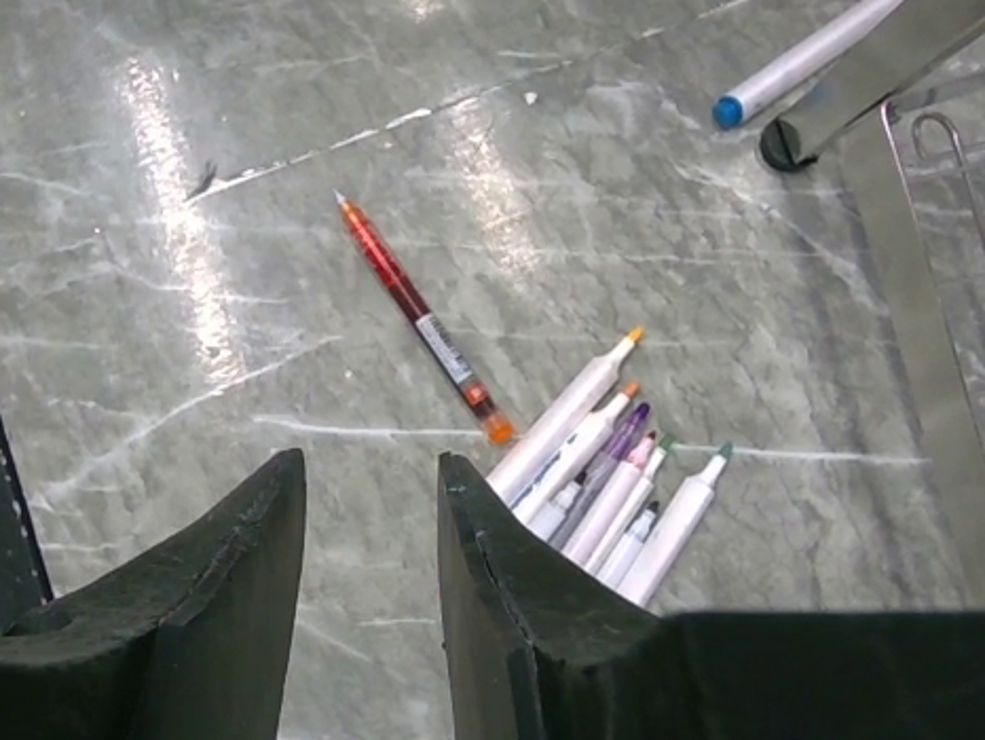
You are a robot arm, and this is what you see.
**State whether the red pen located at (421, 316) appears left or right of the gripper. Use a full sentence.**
The red pen located at (421, 316) is positioned to the gripper's right.

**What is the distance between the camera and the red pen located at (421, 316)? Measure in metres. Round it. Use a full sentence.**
The camera's distance to the red pen located at (421, 316) comes out to 0.33 metres.

